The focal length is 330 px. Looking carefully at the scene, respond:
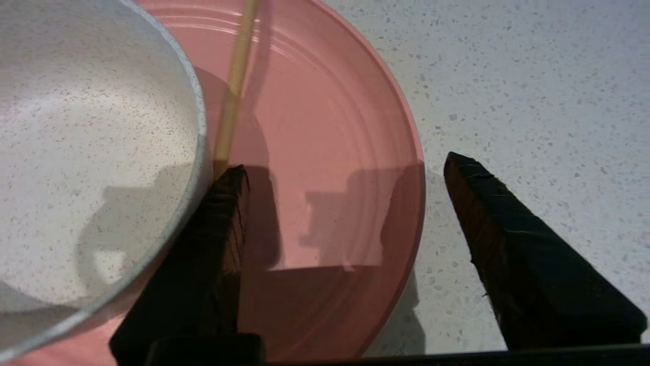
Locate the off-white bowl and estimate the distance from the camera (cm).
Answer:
(86, 152), 14.4 cm

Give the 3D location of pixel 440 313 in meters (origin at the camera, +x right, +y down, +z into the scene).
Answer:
(0.051, 0.055, 0.143)

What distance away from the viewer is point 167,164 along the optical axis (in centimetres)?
14.7

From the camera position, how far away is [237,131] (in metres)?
0.16

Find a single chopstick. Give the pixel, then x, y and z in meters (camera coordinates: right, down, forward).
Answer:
(234, 86), at (-0.043, -0.050, 0.163)

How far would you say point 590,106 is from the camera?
198 mm

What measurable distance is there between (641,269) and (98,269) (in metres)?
0.26

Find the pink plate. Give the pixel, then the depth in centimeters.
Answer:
(346,152), 15.8 centimeters

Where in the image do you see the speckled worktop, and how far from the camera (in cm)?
(532, 75), 20.0 cm

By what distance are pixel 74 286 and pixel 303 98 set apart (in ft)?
0.42

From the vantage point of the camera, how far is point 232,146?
0.16 m

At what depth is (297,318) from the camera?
0.14m

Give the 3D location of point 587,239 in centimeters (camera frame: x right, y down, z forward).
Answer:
(13.5, 2.6, 16.6)

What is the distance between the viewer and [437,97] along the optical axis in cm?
18.3

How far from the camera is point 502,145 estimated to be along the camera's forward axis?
0.586ft

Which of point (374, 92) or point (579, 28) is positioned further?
point (579, 28)

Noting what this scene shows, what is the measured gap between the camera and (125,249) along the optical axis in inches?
5.40

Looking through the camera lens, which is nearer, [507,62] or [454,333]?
[454,333]

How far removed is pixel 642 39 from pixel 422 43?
167mm

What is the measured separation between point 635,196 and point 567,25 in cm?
12.3
